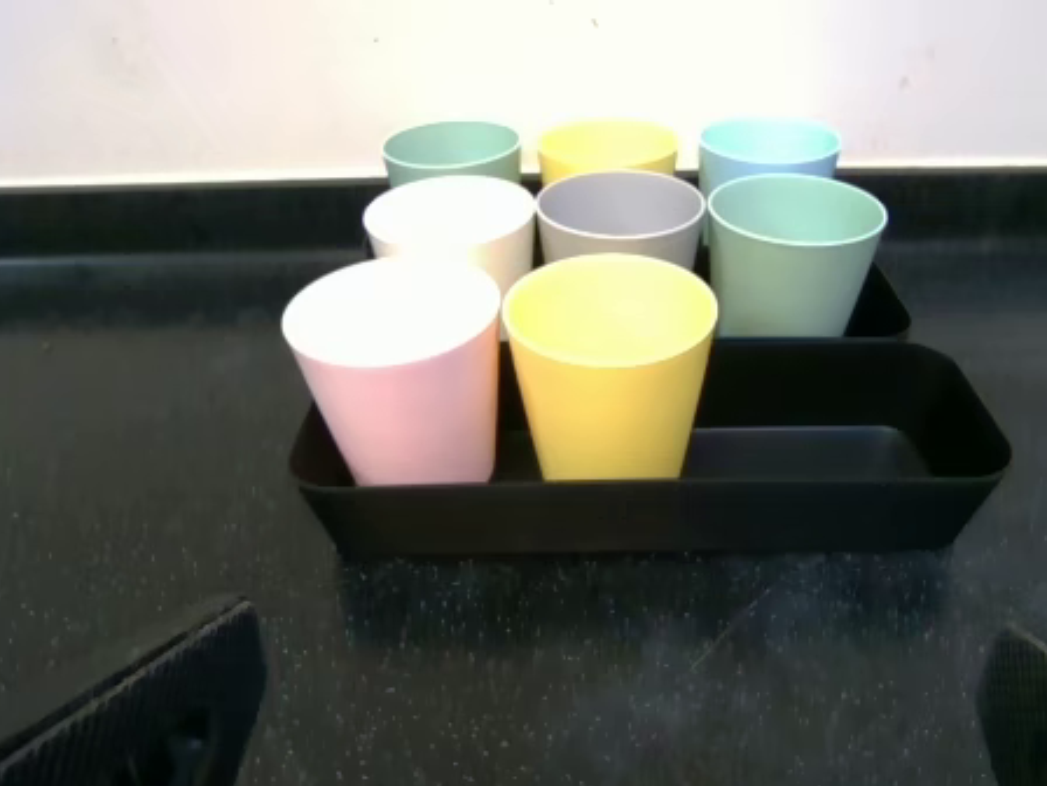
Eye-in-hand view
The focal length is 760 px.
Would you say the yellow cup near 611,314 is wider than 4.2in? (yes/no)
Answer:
No.
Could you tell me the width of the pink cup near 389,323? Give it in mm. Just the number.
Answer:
65
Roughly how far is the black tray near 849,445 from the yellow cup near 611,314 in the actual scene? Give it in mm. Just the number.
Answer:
125
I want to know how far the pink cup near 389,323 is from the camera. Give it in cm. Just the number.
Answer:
29
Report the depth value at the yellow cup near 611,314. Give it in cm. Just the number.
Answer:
30
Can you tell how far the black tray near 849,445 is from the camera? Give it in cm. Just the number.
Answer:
34
